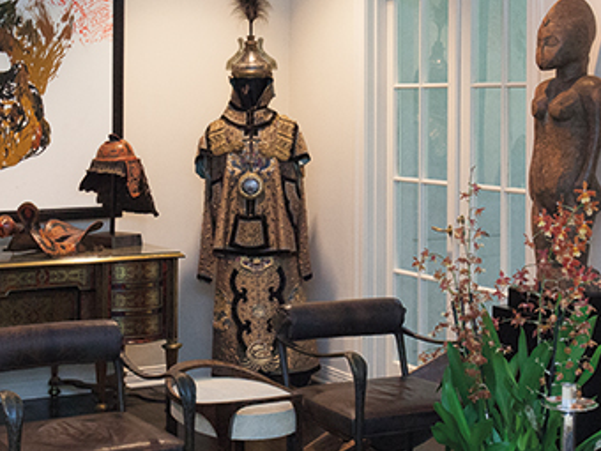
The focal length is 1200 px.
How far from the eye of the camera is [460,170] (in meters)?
5.31

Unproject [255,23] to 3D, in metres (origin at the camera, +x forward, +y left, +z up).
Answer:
(6.26, 0.24, 1.05)

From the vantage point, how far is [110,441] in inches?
131

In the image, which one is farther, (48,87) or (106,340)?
(48,87)

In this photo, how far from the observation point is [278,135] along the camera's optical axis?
223 inches

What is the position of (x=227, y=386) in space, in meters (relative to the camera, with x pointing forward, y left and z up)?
(3.86, 0.24, -0.52)

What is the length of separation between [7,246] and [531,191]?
8.21ft

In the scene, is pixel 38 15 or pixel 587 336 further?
pixel 38 15

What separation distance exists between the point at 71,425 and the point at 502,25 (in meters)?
2.57

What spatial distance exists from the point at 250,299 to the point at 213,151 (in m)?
0.72

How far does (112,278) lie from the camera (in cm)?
546

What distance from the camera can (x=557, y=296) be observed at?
2553mm

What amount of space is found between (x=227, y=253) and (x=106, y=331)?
6.69 ft

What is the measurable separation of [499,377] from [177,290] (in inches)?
134

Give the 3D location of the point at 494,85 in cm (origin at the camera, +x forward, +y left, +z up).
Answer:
(509, -82, 59)

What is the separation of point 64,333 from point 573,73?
2004 millimetres

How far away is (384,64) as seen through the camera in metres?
5.81

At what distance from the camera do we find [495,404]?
2584mm

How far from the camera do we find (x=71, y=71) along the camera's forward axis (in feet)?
19.1

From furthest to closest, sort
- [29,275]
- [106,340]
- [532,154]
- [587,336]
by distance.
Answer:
[29,275] > [532,154] > [106,340] > [587,336]

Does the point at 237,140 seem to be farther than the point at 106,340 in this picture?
Yes

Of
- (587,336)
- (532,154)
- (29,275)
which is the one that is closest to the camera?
(587,336)

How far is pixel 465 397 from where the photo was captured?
2.68 metres
